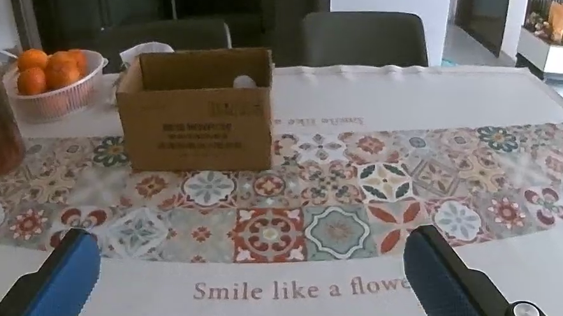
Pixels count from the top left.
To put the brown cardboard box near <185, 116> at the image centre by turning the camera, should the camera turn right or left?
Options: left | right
left
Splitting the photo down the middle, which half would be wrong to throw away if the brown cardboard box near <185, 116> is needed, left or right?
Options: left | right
left
